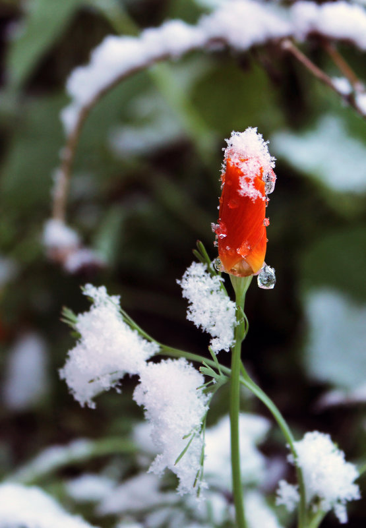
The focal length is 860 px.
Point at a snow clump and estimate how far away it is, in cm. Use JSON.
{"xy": [174, 416], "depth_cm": 18.8}
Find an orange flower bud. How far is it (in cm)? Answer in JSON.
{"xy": [244, 203], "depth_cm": 16.8}
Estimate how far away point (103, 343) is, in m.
0.20
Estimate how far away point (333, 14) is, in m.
0.27
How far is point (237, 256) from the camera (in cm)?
17.6
